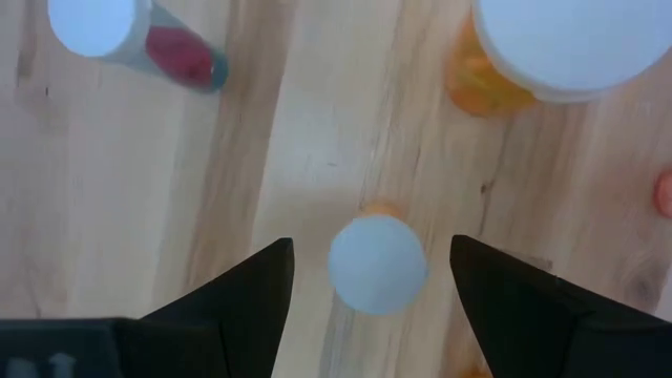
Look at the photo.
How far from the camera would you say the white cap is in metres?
0.092

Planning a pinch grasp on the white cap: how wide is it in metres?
0.027

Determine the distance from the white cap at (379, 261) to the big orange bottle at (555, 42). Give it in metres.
0.067

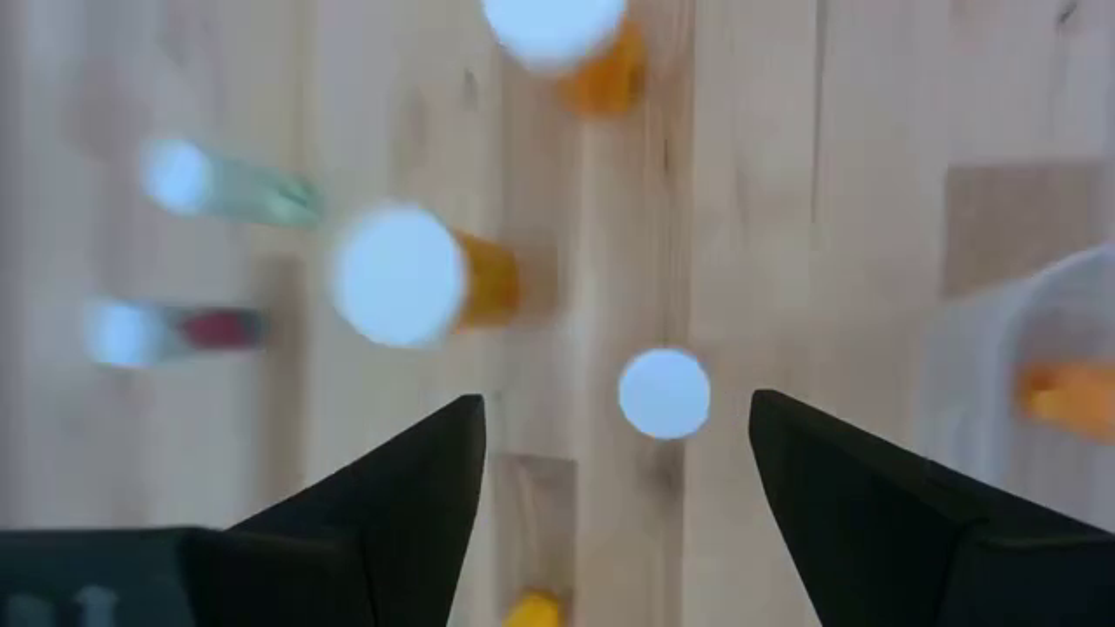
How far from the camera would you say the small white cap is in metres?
0.162

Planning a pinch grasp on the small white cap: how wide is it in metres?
0.026

